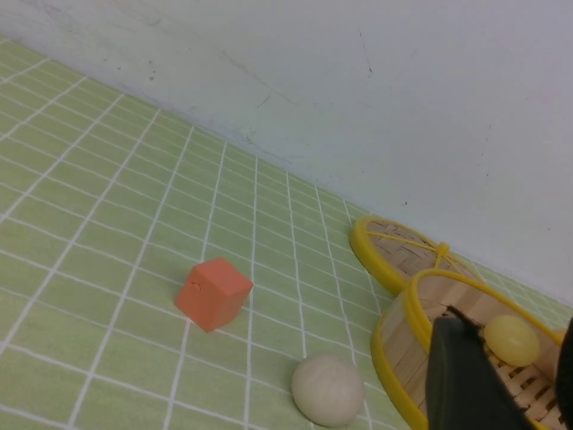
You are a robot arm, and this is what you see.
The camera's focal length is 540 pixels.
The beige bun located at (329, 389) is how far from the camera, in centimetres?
35.3cm
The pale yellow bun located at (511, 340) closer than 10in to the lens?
No
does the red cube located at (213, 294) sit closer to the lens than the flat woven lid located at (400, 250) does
Yes
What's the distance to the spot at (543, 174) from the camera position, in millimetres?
841mm
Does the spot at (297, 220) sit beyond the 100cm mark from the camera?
No
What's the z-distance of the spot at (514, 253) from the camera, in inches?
36.0in
